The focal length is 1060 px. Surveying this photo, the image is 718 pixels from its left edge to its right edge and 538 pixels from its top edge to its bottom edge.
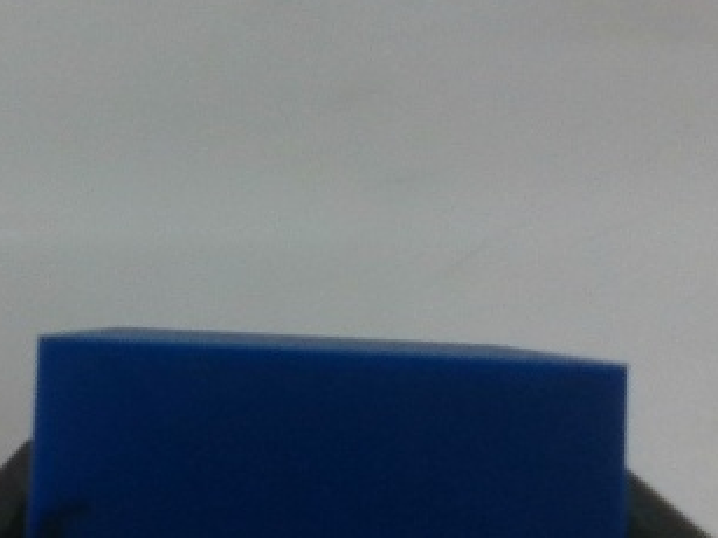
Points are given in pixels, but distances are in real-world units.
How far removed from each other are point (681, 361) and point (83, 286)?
176 mm

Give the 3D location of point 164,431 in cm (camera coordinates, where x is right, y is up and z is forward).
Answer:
(-1.7, -1.5, 9.5)

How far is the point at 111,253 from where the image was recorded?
0.313m

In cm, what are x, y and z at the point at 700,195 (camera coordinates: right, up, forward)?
(10.1, 2.2, 32.8)

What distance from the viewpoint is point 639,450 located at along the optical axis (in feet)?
1.025

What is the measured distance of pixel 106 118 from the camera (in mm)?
320

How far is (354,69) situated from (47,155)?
0.098m

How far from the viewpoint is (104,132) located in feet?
1.046

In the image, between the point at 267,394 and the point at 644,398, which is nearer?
the point at 267,394

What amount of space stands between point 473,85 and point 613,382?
0.668 ft

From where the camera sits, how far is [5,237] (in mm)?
310

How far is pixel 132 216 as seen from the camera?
31.5cm

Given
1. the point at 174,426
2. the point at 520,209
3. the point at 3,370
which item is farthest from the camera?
the point at 520,209

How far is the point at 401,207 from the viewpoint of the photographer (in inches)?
12.66

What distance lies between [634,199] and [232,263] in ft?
0.398

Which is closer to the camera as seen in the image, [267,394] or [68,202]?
[267,394]

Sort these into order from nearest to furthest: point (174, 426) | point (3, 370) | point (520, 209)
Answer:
point (174, 426) → point (3, 370) → point (520, 209)

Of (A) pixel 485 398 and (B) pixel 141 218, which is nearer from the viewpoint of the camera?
(A) pixel 485 398

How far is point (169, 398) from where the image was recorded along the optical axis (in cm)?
9.5

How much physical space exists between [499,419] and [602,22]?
0.854ft

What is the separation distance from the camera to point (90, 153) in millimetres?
317

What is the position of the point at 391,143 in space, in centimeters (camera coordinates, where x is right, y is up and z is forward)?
(1.0, 3.8, 32.5)

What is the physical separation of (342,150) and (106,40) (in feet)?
0.269
